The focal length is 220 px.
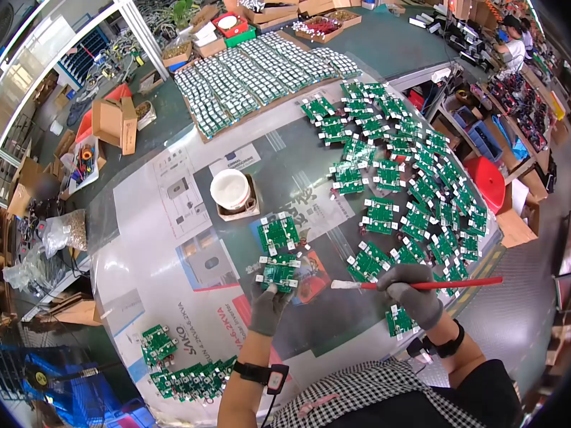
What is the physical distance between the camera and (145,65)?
1.00 meters

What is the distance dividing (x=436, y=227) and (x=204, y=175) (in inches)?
28.02

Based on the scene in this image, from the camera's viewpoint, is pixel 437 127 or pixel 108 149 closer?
pixel 108 149

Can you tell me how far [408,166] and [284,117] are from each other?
17.13 inches

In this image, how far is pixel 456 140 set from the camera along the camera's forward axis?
1188mm

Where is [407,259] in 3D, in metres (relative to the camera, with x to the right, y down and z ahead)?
(0.324, 0.122, 0.509)

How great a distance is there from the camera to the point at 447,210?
525 millimetres

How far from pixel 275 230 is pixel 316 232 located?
11.0 cm

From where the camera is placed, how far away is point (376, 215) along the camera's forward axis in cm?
54.7

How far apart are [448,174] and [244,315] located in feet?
2.43

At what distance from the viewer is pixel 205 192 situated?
0.63m

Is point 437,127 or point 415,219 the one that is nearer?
point 415,219

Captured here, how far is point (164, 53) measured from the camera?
74.9 centimetres

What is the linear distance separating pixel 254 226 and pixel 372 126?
0.47 meters

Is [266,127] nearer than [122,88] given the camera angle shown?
Yes

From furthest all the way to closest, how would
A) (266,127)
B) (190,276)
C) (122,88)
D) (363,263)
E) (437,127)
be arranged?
(437,127) > (122,88) > (266,127) > (190,276) > (363,263)

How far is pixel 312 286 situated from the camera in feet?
1.77

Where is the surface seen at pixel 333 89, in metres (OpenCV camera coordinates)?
(0.181, -0.453, 0.702)

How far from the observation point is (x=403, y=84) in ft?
2.44

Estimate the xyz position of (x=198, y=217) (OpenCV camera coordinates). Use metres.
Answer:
(-0.257, 0.011, 0.618)

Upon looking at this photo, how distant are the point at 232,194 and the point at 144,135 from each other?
1.882 feet

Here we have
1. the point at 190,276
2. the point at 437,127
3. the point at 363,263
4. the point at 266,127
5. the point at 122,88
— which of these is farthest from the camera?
the point at 437,127

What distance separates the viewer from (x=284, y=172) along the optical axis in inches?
24.99
